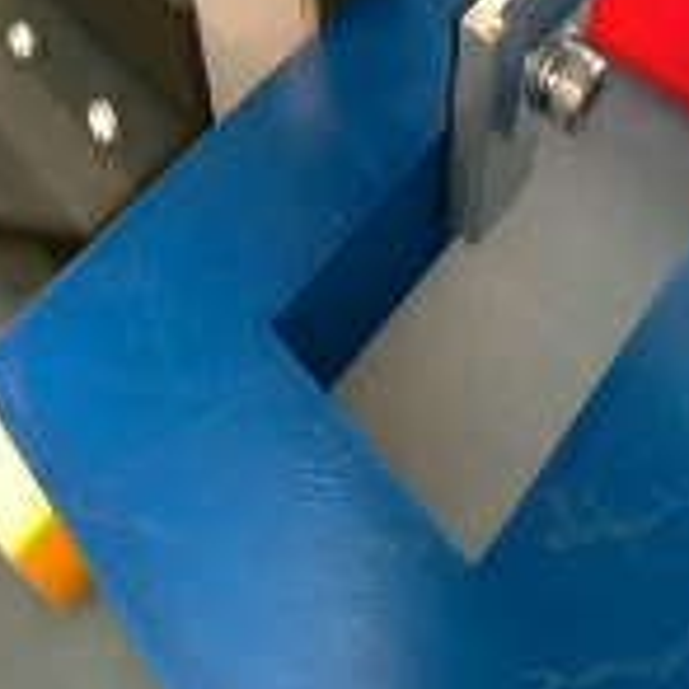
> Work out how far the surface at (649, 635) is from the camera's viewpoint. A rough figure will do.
10 centimetres
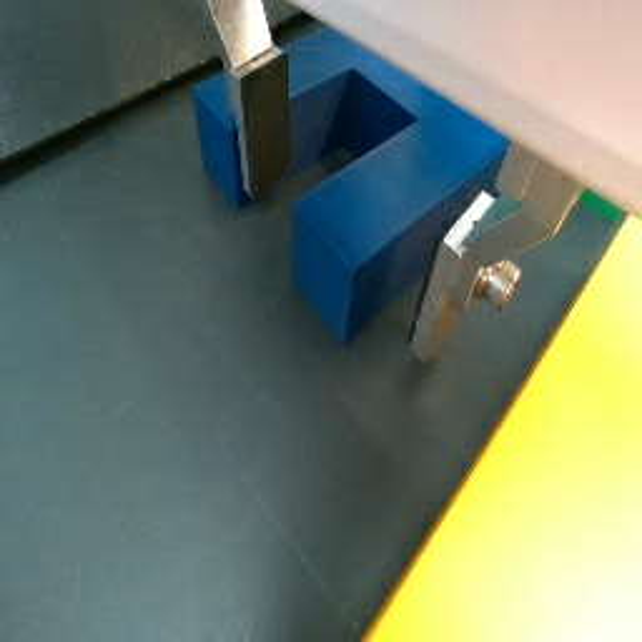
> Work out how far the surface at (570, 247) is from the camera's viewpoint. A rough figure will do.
17 centimetres
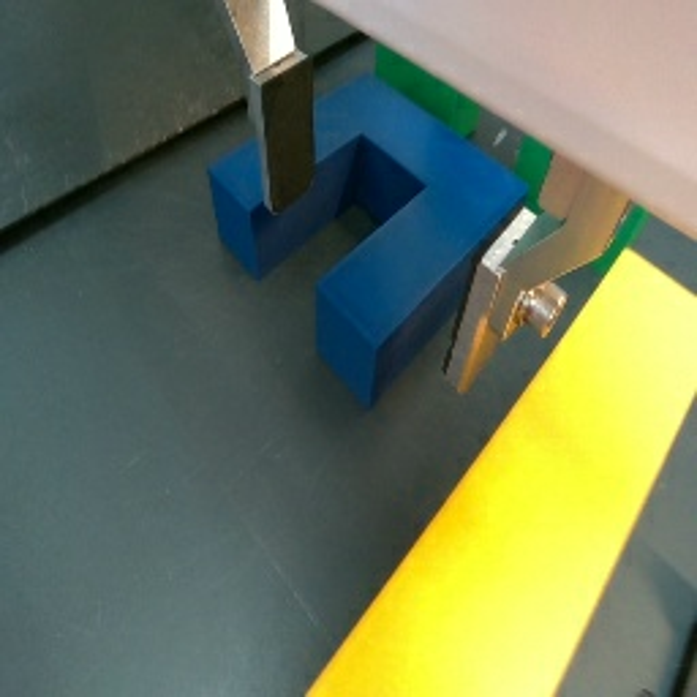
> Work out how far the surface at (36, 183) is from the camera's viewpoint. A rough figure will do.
20 centimetres
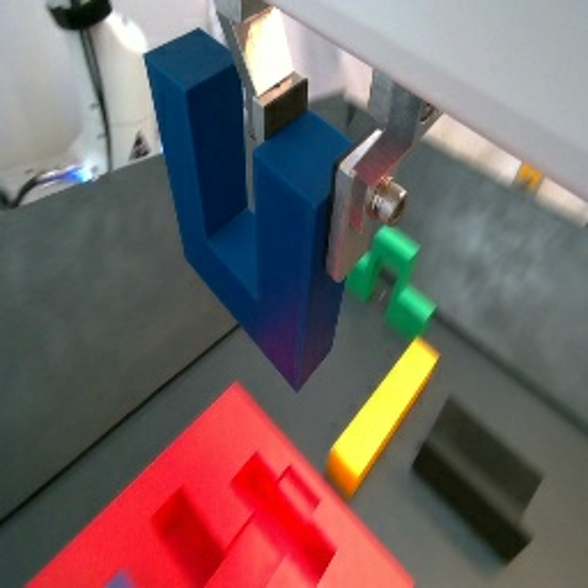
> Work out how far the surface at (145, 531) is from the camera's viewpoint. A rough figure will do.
31 centimetres
